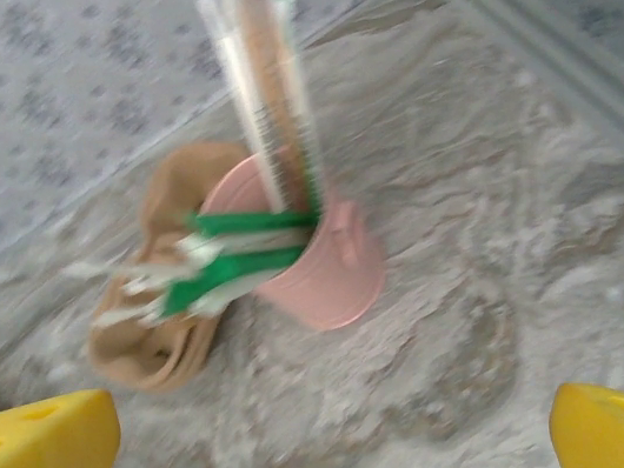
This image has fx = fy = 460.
Does the gap between the lens and pixel (100,69) exceed 90 cm? Answer: No
ok so the pink cup at (319,268) and pixel (369,118), which one is further away from the camera in this shot Answer: Pixel (369,118)
Can you tell how far pixel (605,194) is from the camera? Answer: 31.6 cm
